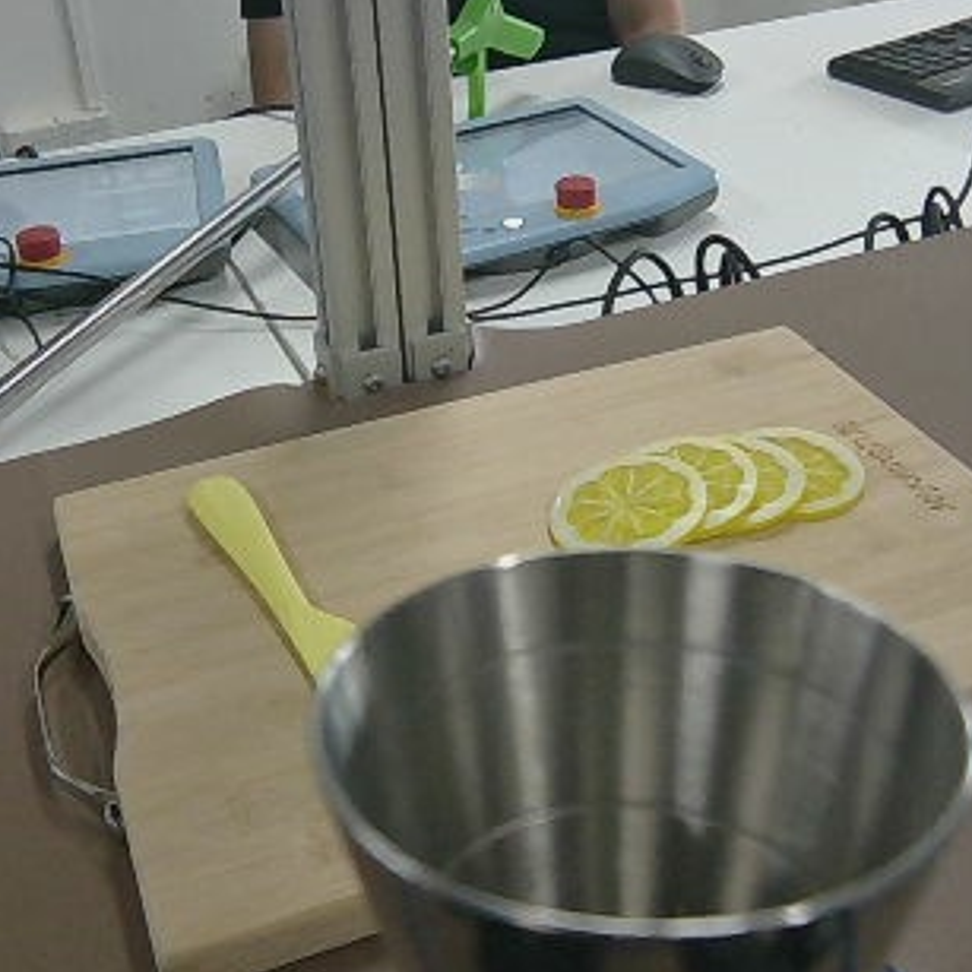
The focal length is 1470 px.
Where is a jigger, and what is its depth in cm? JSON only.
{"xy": [647, 789], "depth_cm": 16.5}
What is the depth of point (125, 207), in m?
1.07
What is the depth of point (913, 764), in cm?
14.2
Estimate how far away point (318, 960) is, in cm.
39.8
